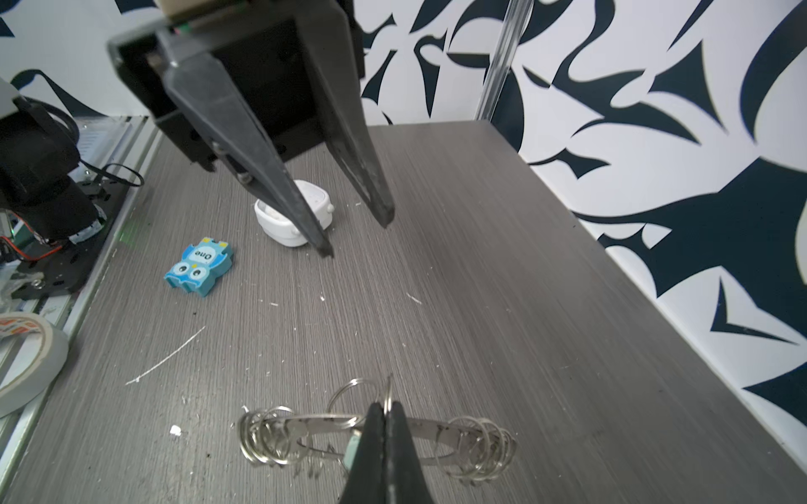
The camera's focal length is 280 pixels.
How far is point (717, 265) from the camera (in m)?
0.355
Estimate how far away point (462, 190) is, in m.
0.517
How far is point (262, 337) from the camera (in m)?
0.317
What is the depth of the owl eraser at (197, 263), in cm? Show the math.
True size: about 5.3 cm
Edge pixels: (183, 252), (216, 278)
Apparent size = sqrt((216 - 183)^2 + (278 - 252)^2) = 42 px
Depth = focal length * true size / apparent size = 280 * 5.3 / 42 = 35.3 cm
